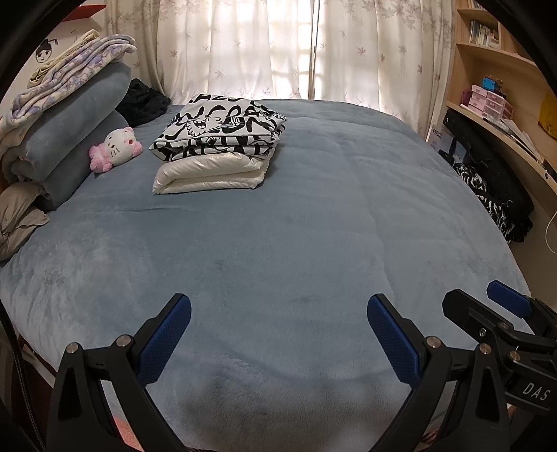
Prompt: At what distance from the camera does pixel column 139, row 185 appear?
Response: Approx. 49.7 cm.

Prompt: Which of pixel column 251, row 86 and pixel column 265, row 138 is the camera farther from?
Response: Pixel column 251, row 86.

Prompt: What is the distance between the camera and pixel column 379, row 69?
Response: Approx. 90.6 cm.

Prompt: the depth at pixel column 109, row 236?
Response: Approx. 36.6 cm.

Prompt: How far into the scene is pixel column 252, row 283, counting from the camera?
Response: Approx. 31.3 cm.

Prompt: What's the length of the vector from pixel column 408, row 203 to pixel column 139, row 185?
Response: Approx. 71.4 cm.

Prompt: Find the distance between pixel column 408, row 203 and the camera.
Response: Approx. 45.8 cm.

